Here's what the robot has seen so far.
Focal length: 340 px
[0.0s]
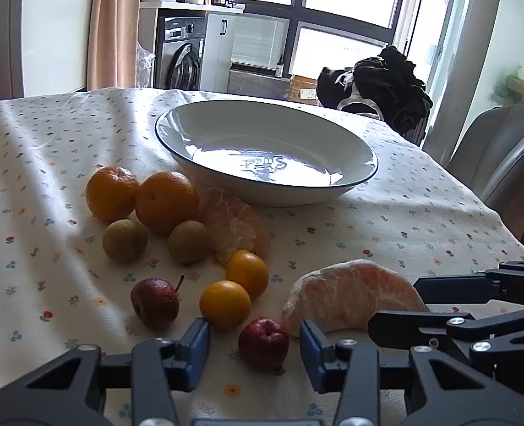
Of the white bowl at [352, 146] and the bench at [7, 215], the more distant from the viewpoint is the white bowl.
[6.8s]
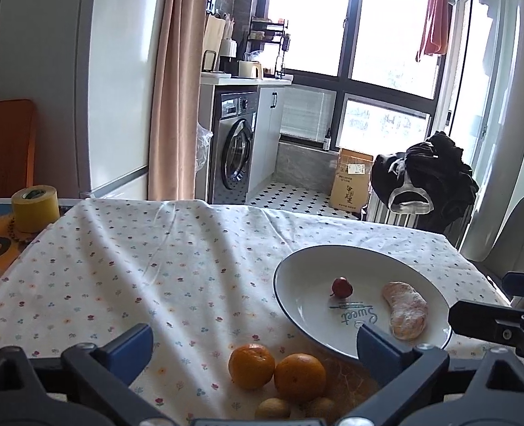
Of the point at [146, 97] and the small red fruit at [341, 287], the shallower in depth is the small red fruit at [341, 287].
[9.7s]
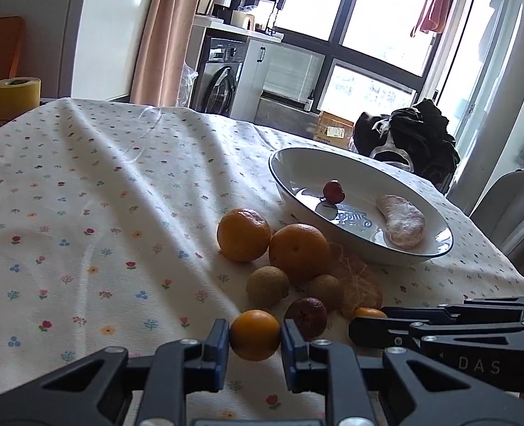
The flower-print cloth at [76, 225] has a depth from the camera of 22.8 cm.
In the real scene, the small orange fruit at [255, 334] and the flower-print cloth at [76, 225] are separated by 17.2 cm, point to point.
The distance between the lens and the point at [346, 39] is 256.1 cm.
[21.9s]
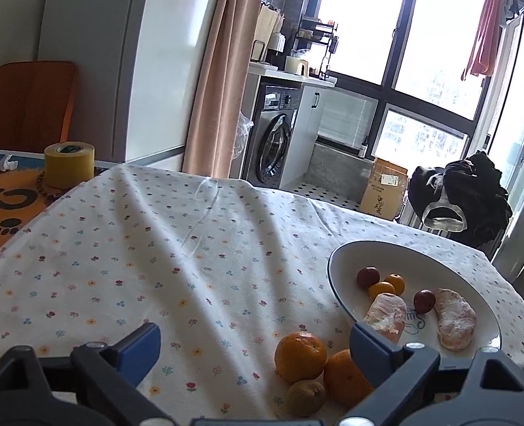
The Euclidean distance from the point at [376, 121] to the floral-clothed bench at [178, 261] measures 277.6 cm.
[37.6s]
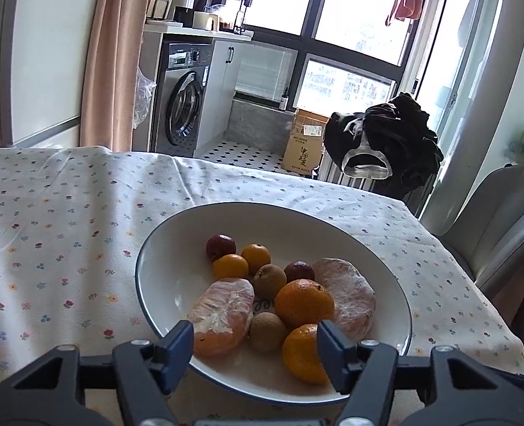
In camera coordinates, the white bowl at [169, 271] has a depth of 24.6 cm.
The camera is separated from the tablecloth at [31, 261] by 23.9 cm.
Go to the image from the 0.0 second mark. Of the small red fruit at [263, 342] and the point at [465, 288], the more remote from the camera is the point at [465, 288].
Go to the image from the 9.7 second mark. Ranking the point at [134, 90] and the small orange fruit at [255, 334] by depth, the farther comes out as the point at [134, 90].
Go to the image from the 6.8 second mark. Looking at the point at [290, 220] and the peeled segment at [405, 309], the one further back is the point at [290, 220].
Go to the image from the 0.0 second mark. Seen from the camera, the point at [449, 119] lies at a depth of 119.2 cm.
